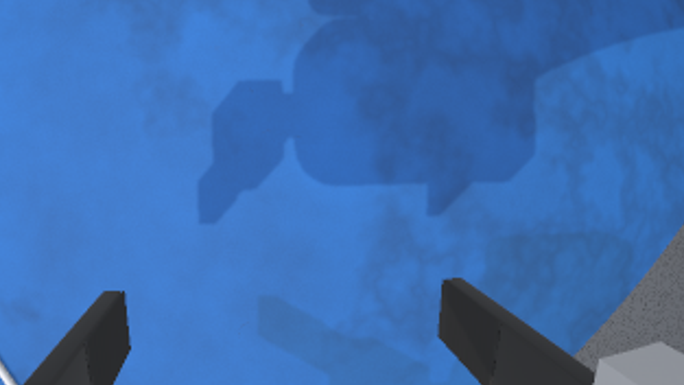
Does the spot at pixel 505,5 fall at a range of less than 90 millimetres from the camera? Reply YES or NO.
NO
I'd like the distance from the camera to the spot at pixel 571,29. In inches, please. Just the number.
8.7
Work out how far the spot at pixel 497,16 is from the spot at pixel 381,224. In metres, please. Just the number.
0.112
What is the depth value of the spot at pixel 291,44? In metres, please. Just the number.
0.195
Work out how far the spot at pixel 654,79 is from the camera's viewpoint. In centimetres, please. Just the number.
23.6
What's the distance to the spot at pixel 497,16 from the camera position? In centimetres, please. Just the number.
21.2
